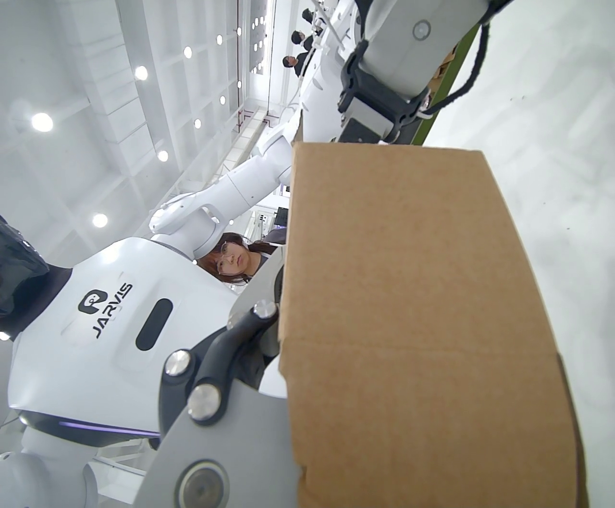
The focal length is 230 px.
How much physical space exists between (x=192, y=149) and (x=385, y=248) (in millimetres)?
6438

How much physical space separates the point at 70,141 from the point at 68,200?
0.919 metres

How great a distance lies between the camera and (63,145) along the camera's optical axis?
127.18 inches

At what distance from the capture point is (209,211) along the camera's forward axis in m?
0.492

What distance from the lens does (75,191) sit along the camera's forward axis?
3.553m

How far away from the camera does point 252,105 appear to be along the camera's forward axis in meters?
6.581

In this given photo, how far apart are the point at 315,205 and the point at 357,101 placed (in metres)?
0.082

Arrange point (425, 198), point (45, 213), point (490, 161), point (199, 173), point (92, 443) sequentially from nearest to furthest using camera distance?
1. point (425, 198)
2. point (92, 443)
3. point (490, 161)
4. point (45, 213)
5. point (199, 173)

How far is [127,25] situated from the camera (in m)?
3.498

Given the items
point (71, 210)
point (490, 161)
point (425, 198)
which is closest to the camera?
point (425, 198)

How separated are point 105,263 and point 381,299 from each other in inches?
15.89

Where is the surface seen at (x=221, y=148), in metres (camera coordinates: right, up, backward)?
(-2.134, 2.627, -6.271)

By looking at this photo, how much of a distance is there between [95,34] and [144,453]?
7.176m

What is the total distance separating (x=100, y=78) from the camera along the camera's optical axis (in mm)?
3313

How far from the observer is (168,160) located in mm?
4945

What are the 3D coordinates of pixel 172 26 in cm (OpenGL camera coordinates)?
(-235.1, 405.6, -396.5)

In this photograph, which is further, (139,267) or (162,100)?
(162,100)

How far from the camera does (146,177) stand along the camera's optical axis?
14.919 feet

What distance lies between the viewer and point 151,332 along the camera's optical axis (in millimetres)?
294

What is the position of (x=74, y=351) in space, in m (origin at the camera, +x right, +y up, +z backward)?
(-0.257, -0.123, -0.247)

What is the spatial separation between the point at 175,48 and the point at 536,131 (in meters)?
6.013

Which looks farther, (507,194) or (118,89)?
(118,89)

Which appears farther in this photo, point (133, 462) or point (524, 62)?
point (133, 462)
